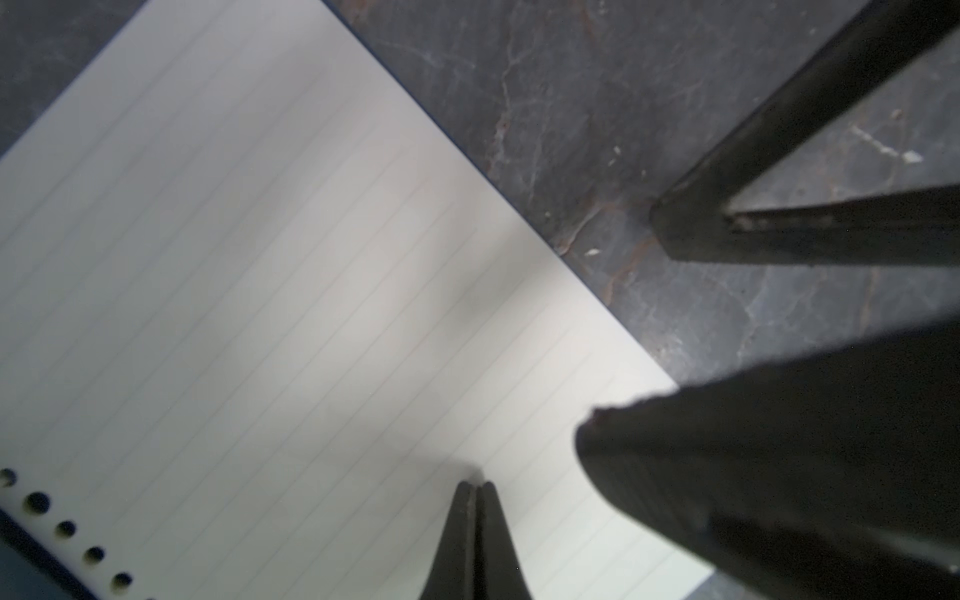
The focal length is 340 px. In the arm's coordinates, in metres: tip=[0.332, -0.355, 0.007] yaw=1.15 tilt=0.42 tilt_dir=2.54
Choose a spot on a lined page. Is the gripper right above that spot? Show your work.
Lined page: pixel (298, 334)
Spot straight below the gripper: (476, 485)
Offset right in the picture ≈ -0.049 m
Offset up in the picture ≈ 0.043 m
Picture right, in the arm's axes = (cos(yaw), sin(yaw)) = (cos(1.15), sin(1.15)) = (0.408, 0.913)
Picture up, in the arm's axes = (-sin(yaw), cos(yaw)) = (-0.913, 0.408)
Move = offset right · picture right + offset up · picture up = -0.049 · (0.408, 0.913) + 0.043 · (-0.913, 0.408) = (-0.059, -0.027) m
Target = tip + move = (0.332, -0.355) + (-0.059, -0.027) = (0.273, -0.382) m
Length of the move = √((-0.059)² + (-0.027)²) = 0.065 m
Lined up (within 0.02 m)? 0.065 ≥ 0.02, so no
